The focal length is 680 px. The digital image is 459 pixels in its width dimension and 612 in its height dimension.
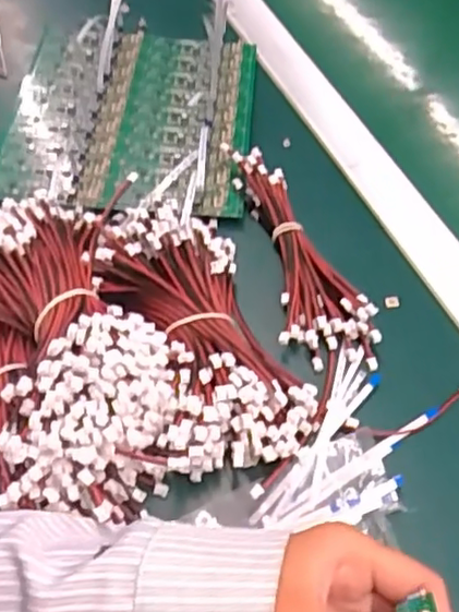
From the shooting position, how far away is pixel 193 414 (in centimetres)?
34.7

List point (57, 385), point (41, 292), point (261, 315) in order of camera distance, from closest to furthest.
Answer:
1. point (57, 385)
2. point (41, 292)
3. point (261, 315)

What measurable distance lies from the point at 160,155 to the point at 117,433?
0.224 metres

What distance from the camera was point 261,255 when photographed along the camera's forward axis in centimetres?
44.5

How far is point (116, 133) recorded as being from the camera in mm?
488

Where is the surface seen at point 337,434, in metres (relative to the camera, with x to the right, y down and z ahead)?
(0.060, 0.070, 0.374)

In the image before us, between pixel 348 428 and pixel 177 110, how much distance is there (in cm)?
27.1

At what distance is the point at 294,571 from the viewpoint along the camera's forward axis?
0.257 metres

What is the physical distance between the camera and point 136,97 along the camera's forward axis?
0.508 meters

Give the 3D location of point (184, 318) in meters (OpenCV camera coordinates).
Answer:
(-0.024, 0.006, 0.382)

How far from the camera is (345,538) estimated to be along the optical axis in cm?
27.4

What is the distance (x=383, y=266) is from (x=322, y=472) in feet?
0.477

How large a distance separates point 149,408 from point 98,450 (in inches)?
1.23

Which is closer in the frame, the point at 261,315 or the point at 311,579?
the point at 311,579

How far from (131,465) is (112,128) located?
0.812 feet

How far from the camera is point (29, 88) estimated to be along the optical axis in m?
0.516

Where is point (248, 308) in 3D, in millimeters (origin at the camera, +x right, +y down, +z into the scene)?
(12, 1, 429)

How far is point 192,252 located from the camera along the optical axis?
396 mm

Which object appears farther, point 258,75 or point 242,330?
point 258,75

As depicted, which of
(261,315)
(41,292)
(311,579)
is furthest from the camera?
(261,315)

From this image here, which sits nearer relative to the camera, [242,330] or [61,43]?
[242,330]

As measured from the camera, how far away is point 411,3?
2.656 ft

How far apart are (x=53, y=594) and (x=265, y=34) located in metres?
0.455
